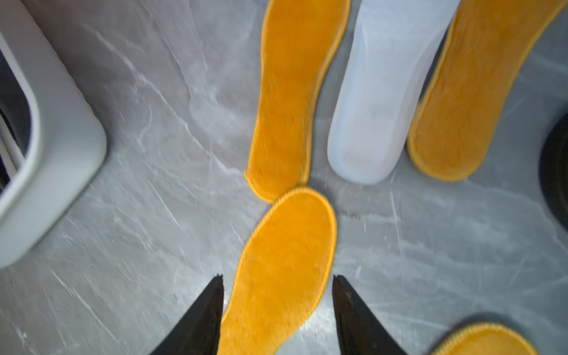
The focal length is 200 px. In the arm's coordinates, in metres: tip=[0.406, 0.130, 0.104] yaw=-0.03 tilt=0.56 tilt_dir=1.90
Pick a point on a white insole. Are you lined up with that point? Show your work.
White insole: at (399, 27)
Where the gripper would land: (299, 239)
Offset right in the picture ≈ 0.084 m
Offset up in the picture ≈ 0.171 m
Picture right, in the arm's axes = (cos(yaw), sin(yaw)) = (cos(-0.03), sin(-0.03)) = (1.000, -0.030)
Picture up, in the arm's axes = (-sin(yaw), cos(yaw)) = (0.030, 1.000)
Move = offset right * picture right + offset up * picture up = 0.084 * (1.000, -0.030) + 0.171 * (0.030, 1.000) = (0.089, 0.168) m
New position = tip + move = (0.406, 0.130) + (0.089, 0.168) = (0.495, 0.298) m
Distance to move = sqrt(0.089^2 + 0.168^2) = 0.190 m
Lined up (within 0.02 m)? 0.190 >= 0.02, so no
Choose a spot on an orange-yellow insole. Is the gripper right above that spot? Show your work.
Orange-yellow insole: at (287, 258)
Where the gripper would land: (299, 239)
Offset right in the picture ≈ -0.013 m
Offset up in the picture ≈ -0.016 m
Picture right, in the arm's axes = (cos(yaw), sin(yaw)) = (cos(-0.03), sin(-0.03)) = (1.000, -0.030)
Picture up, in the arm's axes = (-sin(yaw), cos(yaw)) = (0.030, 1.000)
Move = offset right * picture right + offset up * picture up = -0.013 * (1.000, -0.030) + (-0.016) * (0.030, 1.000) = (-0.013, -0.016) m
New position = tip + move = (0.406, 0.130) + (-0.013, -0.016) = (0.393, 0.114) m
Distance to move = sqrt((-0.013)^2 + (-0.016)^2) = 0.021 m
Lined up (within 0.02 m)? 0.021 >= 0.02, so no
